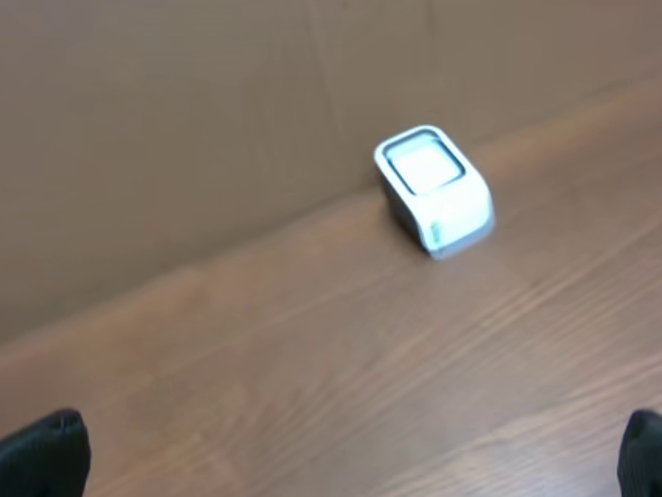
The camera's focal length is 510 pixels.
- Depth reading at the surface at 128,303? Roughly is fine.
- About 638 mm
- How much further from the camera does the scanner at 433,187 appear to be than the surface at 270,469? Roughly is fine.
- About 125 mm
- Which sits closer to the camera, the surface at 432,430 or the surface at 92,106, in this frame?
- The surface at 432,430
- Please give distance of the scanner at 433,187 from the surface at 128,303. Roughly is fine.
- About 399 mm
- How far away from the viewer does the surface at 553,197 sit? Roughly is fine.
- About 592 mm
